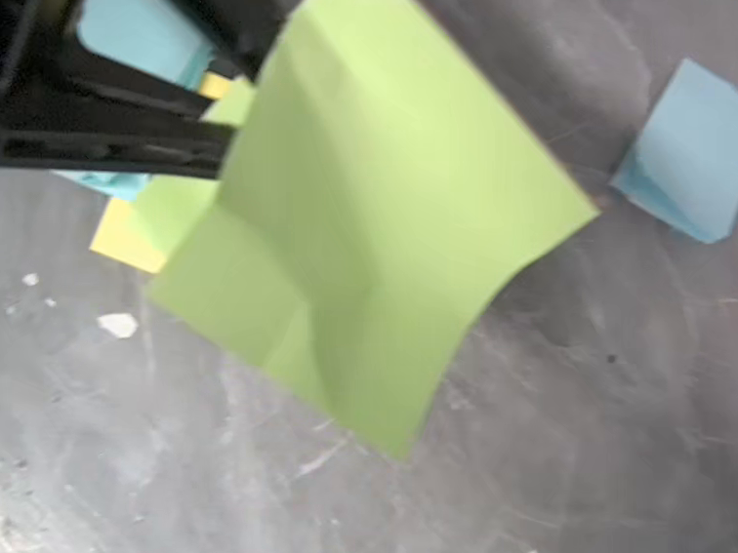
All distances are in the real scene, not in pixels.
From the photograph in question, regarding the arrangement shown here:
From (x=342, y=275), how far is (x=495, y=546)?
15.7 cm

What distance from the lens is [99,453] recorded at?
25.2cm

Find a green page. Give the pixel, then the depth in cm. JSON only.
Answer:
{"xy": [362, 218], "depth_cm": 13.6}

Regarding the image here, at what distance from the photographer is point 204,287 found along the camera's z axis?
11.4cm

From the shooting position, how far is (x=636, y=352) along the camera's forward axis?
261mm

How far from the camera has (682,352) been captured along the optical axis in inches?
10.28

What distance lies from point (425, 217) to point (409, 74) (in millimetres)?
28

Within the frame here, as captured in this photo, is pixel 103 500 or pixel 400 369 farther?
pixel 103 500

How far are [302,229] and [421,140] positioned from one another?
3.0 cm

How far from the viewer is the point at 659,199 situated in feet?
0.860

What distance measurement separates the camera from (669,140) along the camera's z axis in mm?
271

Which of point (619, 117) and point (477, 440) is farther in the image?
point (619, 117)

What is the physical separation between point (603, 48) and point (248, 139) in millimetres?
226

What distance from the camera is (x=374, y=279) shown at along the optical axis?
139mm

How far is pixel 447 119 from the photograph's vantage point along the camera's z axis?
0.133m

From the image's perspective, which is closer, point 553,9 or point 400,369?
point 400,369

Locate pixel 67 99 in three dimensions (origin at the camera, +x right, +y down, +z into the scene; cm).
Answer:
(-5.5, -3.1, 13.1)

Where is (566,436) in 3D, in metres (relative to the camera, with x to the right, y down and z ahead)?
(0.080, 0.059, 0.254)
